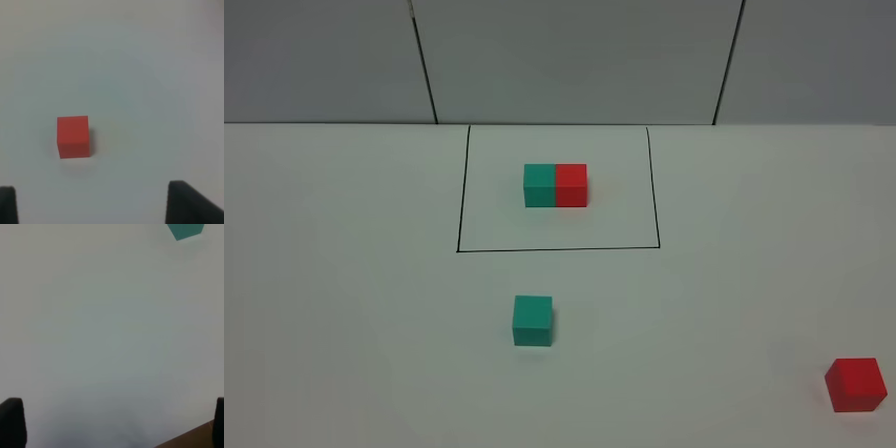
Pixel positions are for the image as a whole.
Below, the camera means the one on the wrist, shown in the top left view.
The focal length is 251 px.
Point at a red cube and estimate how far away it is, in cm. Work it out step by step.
Location: (74, 137)
Edges: (72, 116), (74, 157)
Span in the image = √((74 - 72)² + (157 - 116)²) = 41 px
Actual span ≈ 5.8 cm
Depth = focal length × actual span / span in the image = 251 × 5.8 / 41 = 35.5 cm
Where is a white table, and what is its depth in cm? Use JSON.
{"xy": [143, 75], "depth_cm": 43.5}
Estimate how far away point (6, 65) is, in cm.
46.1
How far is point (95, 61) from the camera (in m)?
0.46
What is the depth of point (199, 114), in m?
0.39
